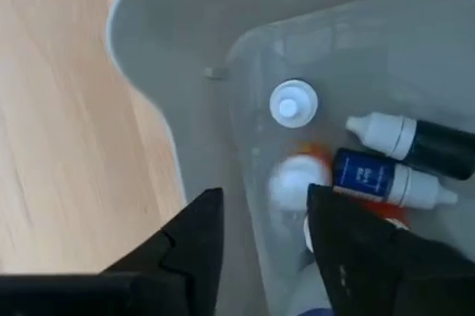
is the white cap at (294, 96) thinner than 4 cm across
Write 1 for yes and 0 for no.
1
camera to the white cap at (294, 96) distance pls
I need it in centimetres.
12.7 cm
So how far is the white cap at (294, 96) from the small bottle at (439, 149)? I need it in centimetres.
5.8 cm
